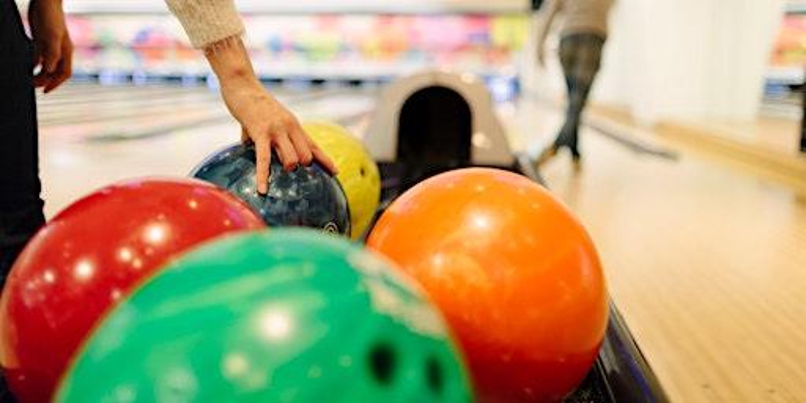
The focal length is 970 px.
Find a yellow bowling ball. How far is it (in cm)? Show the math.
Pixel: (350, 170)
Endpoints: (326, 122), (370, 222)
Size in the image = √((370 − 326)² + (222 − 122)²) = 109 px
Real size ≈ 17.7 cm
Distance = focal length × real size ÷ size in the image = 970 × 17.7 ÷ 109 = 157.5 cm
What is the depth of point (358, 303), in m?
0.957
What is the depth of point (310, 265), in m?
0.968
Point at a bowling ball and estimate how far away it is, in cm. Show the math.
Pixel: (282, 192)
Endpoints: (203, 161), (348, 216)
Size in the image = √((348 − 203)² + (216 − 161)²) = 155 px
Real size ≈ 21.3 cm
Distance = focal length × real size ÷ size in the image = 970 × 21.3 ÷ 155 = 133.3 cm
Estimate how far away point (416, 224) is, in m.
1.165
